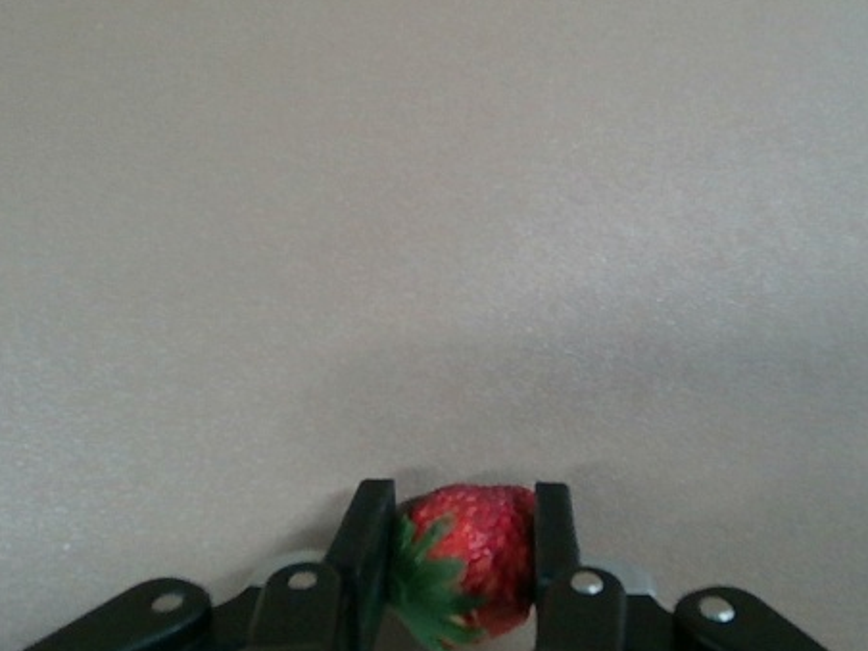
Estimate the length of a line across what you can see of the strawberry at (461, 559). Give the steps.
Actual size ≈ 2.8 cm
Endpoints: (461, 484), (461, 644)
Size in the image = 644 - 484 = 160 px
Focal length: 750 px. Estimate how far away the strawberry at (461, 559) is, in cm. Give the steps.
Depth = focal length · actual size / size in the image = 750 · 2.8 / 160 = 13.1 cm
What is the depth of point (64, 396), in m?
0.155
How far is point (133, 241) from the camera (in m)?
0.164
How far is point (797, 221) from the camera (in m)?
0.201
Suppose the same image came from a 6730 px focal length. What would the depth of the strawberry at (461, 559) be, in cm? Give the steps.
Depth = focal length · actual size / size in the image = 6730 · 2.8 / 160 = 117.8 cm
